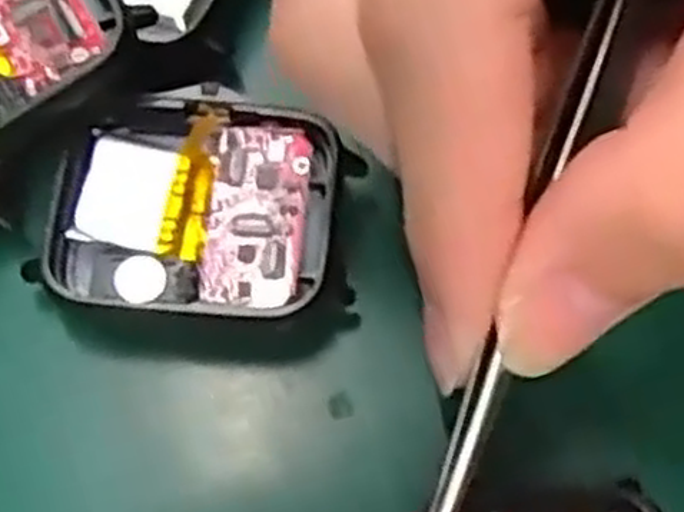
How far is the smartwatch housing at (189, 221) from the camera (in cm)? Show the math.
Opposite edges: (50, 210), (338, 210)
Physical size: about 4.4 cm
Size in pixels = 338 - 50 = 288 px
Focal length: about 1060 px
Distance = focal length * physical size / size in pixels = 1060 * 4.4 / 288 = 16.2 cm
